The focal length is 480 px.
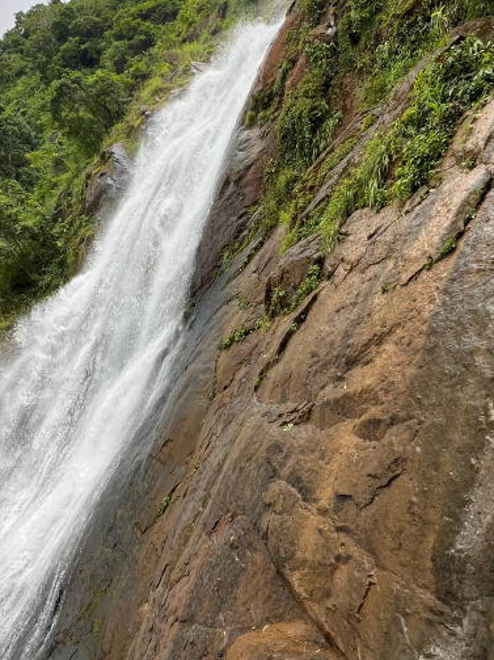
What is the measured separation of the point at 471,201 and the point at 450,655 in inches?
130

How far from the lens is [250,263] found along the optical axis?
9.86 metres

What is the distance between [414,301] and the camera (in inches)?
175

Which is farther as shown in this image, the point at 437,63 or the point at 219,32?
the point at 219,32

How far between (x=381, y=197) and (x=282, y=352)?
2.28 meters

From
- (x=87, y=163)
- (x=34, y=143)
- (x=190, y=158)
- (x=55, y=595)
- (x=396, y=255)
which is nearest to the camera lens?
(x=396, y=255)

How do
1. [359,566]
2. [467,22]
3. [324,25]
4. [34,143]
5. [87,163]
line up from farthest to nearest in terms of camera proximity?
[34,143] → [87,163] → [324,25] → [467,22] → [359,566]

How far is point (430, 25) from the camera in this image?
765 cm

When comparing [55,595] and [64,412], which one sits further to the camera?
[64,412]

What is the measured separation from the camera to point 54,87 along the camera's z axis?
22.4m

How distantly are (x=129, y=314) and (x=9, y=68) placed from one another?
1706 inches

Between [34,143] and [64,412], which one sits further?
[34,143]

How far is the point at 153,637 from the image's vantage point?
6167 millimetres

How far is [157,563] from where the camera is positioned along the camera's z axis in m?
7.03

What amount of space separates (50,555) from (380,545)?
7.53 metres

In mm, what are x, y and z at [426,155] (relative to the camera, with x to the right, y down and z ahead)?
(1824, -1845, 5177)

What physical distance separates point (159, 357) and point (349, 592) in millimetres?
7742

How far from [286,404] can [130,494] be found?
13.8ft

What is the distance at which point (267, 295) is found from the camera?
25.7 ft

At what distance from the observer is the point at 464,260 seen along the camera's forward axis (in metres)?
4.11

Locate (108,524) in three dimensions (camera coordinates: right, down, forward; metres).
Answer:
(-2.47, 3.33, 8.46)

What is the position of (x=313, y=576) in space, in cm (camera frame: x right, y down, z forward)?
(53, 209, 448)

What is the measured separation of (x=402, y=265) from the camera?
189 inches
